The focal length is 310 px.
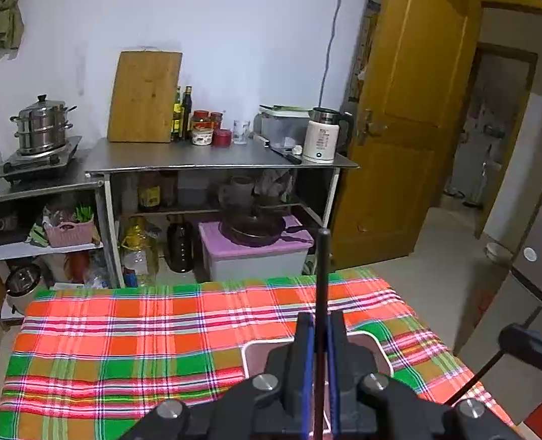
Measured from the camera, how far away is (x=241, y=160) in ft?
4.147

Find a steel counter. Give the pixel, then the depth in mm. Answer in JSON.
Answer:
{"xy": [221, 157], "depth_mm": 1264}

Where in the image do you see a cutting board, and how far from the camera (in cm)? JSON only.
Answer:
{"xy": [145, 95], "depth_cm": 129.3}

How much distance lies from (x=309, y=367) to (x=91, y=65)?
1.592 metres

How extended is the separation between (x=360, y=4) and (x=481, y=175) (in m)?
3.020

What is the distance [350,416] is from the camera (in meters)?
0.065

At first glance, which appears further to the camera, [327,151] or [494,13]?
[494,13]

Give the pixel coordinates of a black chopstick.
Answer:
(321, 267)

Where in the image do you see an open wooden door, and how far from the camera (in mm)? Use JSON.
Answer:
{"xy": [408, 95], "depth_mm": 1456}

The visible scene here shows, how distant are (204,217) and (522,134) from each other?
8.946 ft

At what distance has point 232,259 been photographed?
1.377 metres

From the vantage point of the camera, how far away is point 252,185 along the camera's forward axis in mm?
1627

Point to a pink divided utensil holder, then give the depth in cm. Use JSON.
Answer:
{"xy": [257, 356], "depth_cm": 29.5}

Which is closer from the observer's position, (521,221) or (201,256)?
(201,256)

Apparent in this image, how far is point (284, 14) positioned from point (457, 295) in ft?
6.621

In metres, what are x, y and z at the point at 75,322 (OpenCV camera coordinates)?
(-0.343, 0.165, 0.434)

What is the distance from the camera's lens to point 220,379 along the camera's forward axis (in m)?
0.381

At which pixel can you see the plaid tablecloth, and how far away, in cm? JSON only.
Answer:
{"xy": [120, 348], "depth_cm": 41.1}

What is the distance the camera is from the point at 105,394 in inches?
12.82

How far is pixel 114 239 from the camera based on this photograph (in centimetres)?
115.3

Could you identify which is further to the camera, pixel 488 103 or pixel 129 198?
pixel 488 103

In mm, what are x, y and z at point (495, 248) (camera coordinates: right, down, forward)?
(2036, 240, 2279)

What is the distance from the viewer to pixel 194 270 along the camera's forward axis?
1.713 meters
